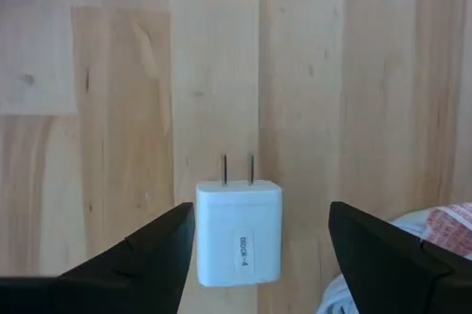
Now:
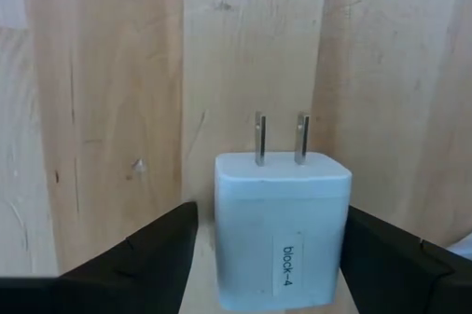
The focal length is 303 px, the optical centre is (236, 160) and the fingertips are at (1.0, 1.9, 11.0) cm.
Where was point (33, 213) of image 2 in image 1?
[73, 234]
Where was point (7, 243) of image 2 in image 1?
[54, 257]
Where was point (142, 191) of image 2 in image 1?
[148, 214]
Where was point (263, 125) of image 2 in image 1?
[225, 160]
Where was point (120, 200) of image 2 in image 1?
[133, 221]
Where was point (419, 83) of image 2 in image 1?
[328, 130]
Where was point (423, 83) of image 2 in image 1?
[331, 130]
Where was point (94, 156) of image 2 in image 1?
[115, 192]
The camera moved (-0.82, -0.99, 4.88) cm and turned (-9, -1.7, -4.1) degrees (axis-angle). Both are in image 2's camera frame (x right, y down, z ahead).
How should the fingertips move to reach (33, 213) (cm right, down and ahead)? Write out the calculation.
In image 1: (73, 234)
Lens distortion: small
Corrected for the turn = (73, 234) rotated by (9, 1.7, 4.1) degrees = (85, 173)
Disparity in x = 85 - 33 = 52 px
Pixels from centre = 85 - 236 = -151 px
Depth = (focal length * move right - pixels from centre * move ahead) / disparity = (303 * (-0.82) - (-151) * 4.88) / 52 = (-248.46 - (-736.88)) / 52 = 488.42 / 52 = 9.4 cm
Right of the camera = (x - centre x) * depth / focal length = (33 - 236) * 9.4 / 303 = -6.3 cm
Down from the camera = (y - centre y) * depth / focal length = (213 - 160) * 9.4 / 303 = 1.6 cm
Offset = (right, down, depth) - fingertips = (-6.3, 1.6, 9.4) - (1.0, 1.9, 11.0) = (-7.3, -0.3, -1.6) cm
Between the fingers? no
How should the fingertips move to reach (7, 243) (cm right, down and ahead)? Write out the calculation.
In image 1: (54, 257)
Lens distortion: small
Corrected for the turn = (54, 257) rotated by (9, 1.7, 4.1) degrees = (67, 193)
Disparity in x = 67 - 7 = 60 px
Pixels from centre = 67 - 236 = -169 px
Depth = (focal length * move right - pixels from centre * move ahead) / disparity = (303 * (-0.82) - (-169) * 4.88) / 60 = (-248.46 - (-824.72)) / 60 = 576.26 / 60 = 9.6 cm
Right of the camera = (x - centre x) * depth / focal length = (7 - 236) * 9.6 / 303 = -7.3 cm
Down from the camera = (y - centre y) * depth / focal length = (243 - 160) * 9.6 / 303 = 2.6 cm
Offset = (right, down, depth) - fingertips = (-7.3, 2.6, 9.6) - (1.0, 1.9, 11.0) = (-8.3, 0.7, -1.4) cm
Between the fingers? no
